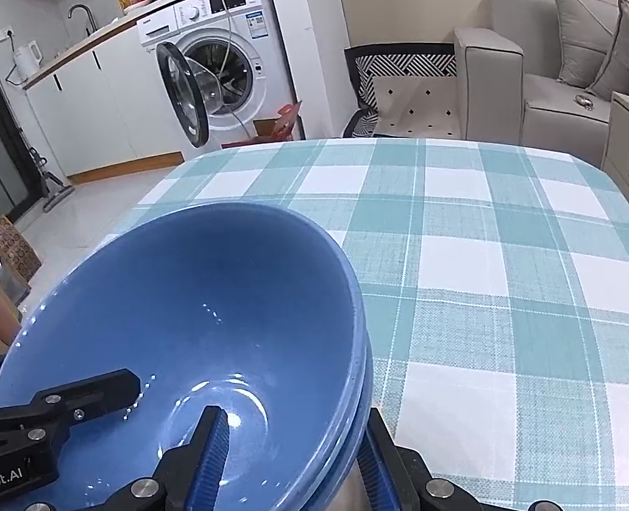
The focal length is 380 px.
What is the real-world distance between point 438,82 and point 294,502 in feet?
6.435

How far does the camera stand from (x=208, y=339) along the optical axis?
0.636 feet

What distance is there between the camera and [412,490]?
0.230 feet

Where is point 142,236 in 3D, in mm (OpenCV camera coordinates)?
(-90, -12, 183)

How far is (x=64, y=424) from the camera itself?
0.373ft

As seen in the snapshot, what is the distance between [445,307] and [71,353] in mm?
253

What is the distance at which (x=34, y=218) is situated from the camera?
198.4 centimetres

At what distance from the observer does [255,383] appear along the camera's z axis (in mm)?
181

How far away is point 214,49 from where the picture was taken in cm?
132.7

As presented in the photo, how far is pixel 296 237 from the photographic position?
0.155 m

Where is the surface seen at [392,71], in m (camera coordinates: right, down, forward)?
(0.396, -0.949, 1.709)

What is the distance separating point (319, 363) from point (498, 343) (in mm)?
157

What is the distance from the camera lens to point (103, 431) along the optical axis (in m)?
0.154

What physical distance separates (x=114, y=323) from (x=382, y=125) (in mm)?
1856

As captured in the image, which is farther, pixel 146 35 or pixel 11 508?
pixel 146 35

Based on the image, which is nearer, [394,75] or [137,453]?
[137,453]

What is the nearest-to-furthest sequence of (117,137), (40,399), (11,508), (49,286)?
(11,508), (40,399), (49,286), (117,137)

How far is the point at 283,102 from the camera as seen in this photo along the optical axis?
4.745ft

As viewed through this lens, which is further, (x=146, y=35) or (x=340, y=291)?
(x=146, y=35)

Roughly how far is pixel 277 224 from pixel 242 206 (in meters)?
0.022

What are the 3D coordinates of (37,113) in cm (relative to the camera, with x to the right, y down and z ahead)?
(-178.7, -106.0, 186.6)

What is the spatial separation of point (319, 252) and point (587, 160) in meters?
1.230

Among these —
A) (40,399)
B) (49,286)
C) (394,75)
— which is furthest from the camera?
(394,75)
